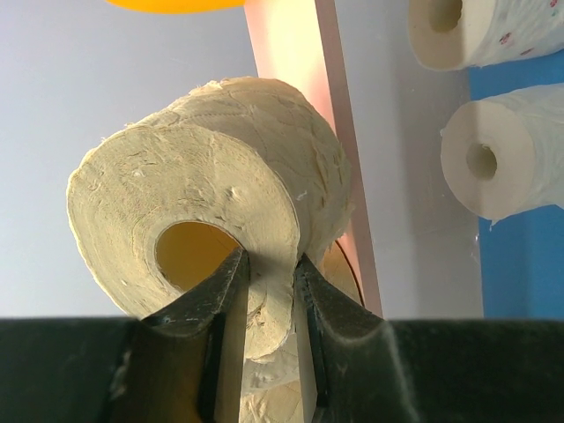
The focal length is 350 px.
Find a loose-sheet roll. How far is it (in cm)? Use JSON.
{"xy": [502, 153], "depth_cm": 28.7}
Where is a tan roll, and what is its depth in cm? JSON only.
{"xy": [240, 159], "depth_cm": 11.9}
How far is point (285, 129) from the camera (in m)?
0.137
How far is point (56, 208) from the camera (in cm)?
50.6
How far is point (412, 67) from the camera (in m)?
0.559
